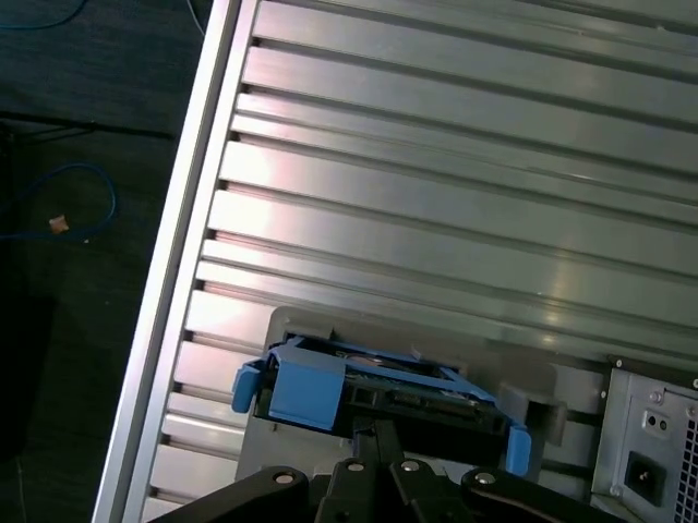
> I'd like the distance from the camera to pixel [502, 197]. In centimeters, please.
33.5 cm
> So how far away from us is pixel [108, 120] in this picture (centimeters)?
121.3 cm
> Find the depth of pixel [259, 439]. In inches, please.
12.4 in
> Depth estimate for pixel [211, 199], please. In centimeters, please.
33.6 cm
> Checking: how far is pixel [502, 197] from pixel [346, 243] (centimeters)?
12.6 cm
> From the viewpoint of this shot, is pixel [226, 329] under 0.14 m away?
no
